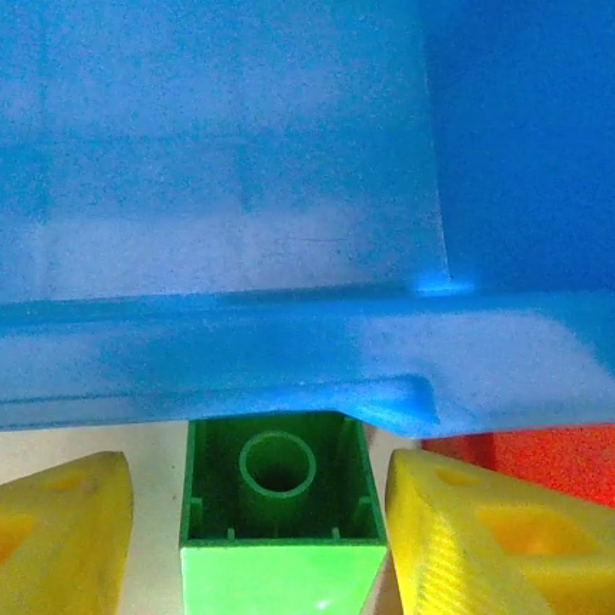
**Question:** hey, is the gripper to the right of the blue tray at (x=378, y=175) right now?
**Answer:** No

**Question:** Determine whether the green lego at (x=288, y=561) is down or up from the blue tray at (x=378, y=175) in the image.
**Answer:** down

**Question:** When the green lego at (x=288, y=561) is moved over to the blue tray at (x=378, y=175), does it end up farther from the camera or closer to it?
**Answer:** farther

